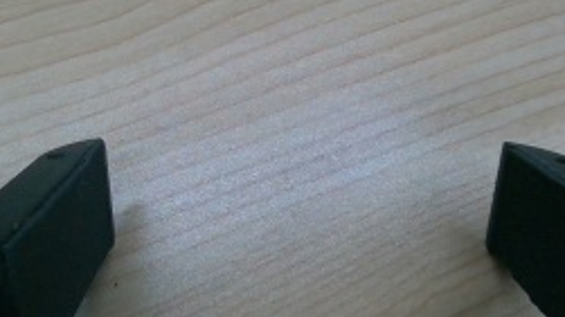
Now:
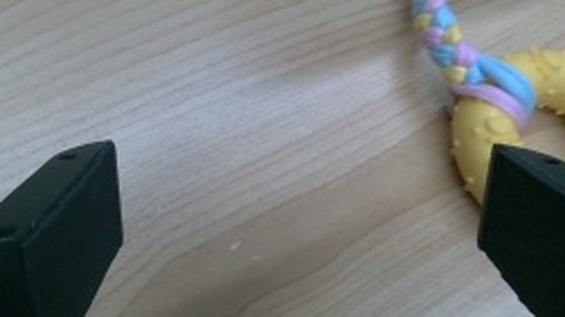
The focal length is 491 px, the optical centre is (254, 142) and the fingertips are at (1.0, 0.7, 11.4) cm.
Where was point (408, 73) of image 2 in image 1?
out of view
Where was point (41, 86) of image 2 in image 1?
[252, 99]
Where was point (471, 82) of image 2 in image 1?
out of view
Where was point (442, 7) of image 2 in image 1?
out of view
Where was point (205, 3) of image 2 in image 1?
[456, 4]
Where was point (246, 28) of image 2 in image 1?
[516, 37]
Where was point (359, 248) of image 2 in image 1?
out of view
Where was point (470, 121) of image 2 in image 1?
out of view
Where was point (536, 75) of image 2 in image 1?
out of view
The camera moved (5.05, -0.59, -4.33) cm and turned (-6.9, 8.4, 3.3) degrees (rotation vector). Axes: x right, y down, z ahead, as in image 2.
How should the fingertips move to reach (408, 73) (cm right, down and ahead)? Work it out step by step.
Same point in image 1: out of view, so can't triangulate
Depth ≈ 17.6 cm
Right of the camera = (x - centre x) × depth / focal length = (408 - 254) × 17.6 / 491 = 5.5 cm
Down from the camera = (y - centre y) × depth / focal length = (73 - 142) × 17.6 / 491 = -2.5 cm
Offset = (right, down, depth) - fingertips = (5.5, -2.5, 17.6) - (1.0, 0.7, 11.4) = (4.5, -3.2, 6.2) cm
Between the fingers? no
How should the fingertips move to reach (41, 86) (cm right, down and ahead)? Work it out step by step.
Same point in image 1: (252, 99)
Lens distortion: small
Corrected for the turn = (252, 99) rotated by (6.9, -8.4, -3.3) degrees = (174, 40)
Shift in x = 174 - 41 = 133 px
Pixels from centre = 174 - 254 = -80 px
Depth = (focal length × move right - pixels from centre × move ahead) / shift = (491 × 5.05 - (-80) × (-4.33)) / 133 = (2479.55 - 346.4) / 133 = 2133.15 / 133 = 16.0 cm
Right of the camera = (x - centre x) × depth / focal length = (41 - 254) × 16.0 / 491 = -6.9 cm
Down from the camera = (y - centre y) × depth / focal length = (86 - 142) × 16.0 / 491 = -1.8 cm
Offset = (right, down, depth) - fingertips = (-6.9, -1.8, 16.0) - (1.0, 0.7, 11.4) = (-7.9, -2.5, 4.6) cm
Between the fingers? no
